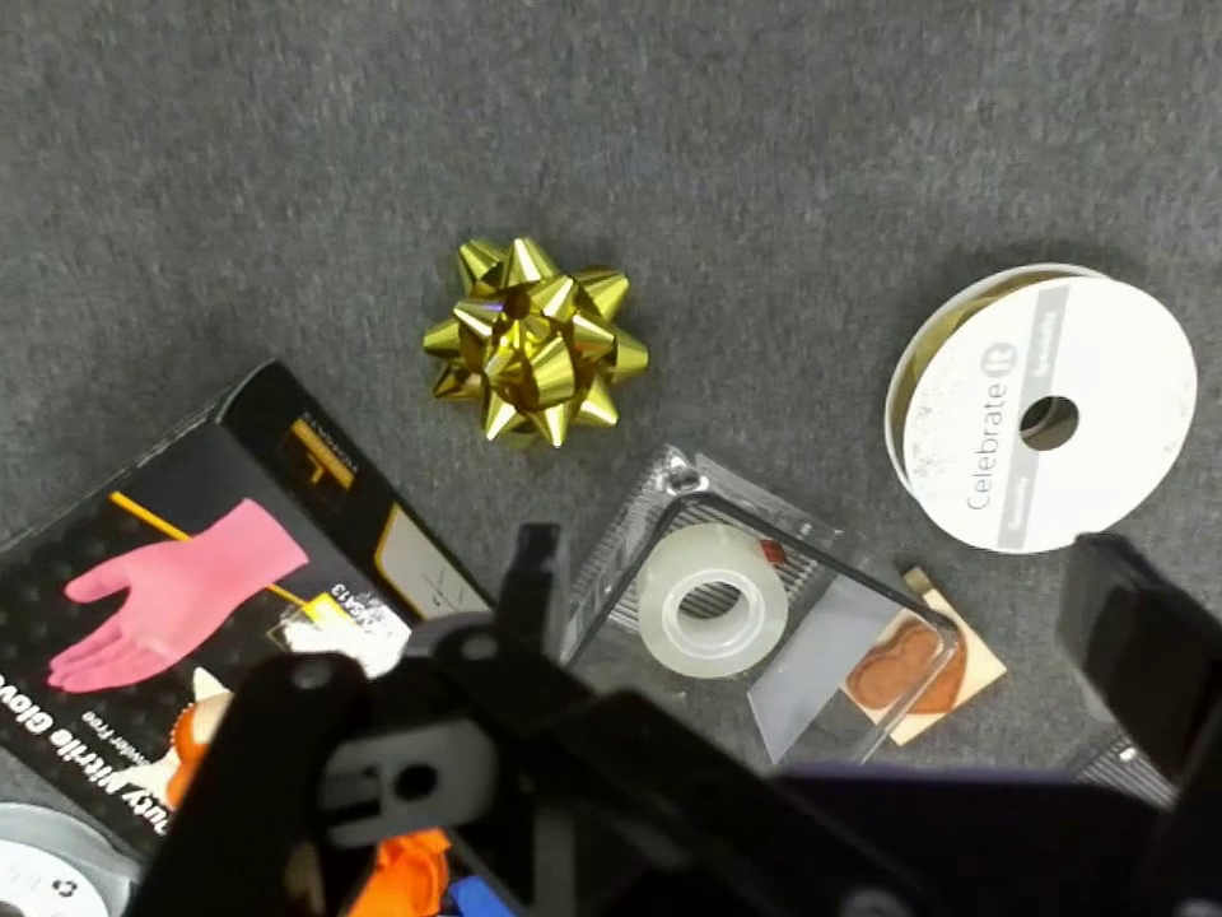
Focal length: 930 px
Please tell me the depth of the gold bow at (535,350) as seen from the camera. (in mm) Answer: I'd say 284 mm.
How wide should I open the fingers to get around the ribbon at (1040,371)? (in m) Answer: I'd say 0.099 m.
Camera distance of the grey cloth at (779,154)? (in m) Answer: It's about 0.290 m away.
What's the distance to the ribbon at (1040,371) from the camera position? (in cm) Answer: The depth is 30.5 cm.
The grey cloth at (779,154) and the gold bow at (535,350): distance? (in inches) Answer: My estimate is 3.8 in.
